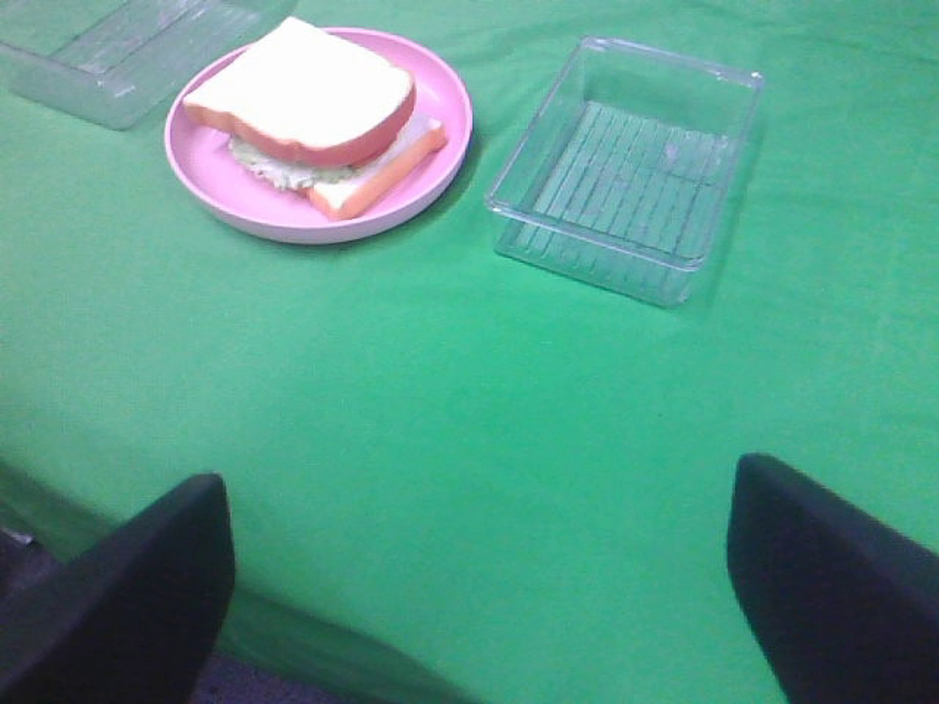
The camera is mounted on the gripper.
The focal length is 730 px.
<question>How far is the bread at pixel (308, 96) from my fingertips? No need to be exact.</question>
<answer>Approx. 42 cm</answer>
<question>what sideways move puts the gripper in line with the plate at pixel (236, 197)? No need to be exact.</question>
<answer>14 cm to the left</answer>
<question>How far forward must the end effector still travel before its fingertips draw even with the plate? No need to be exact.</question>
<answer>Approx. 38 cm</answer>
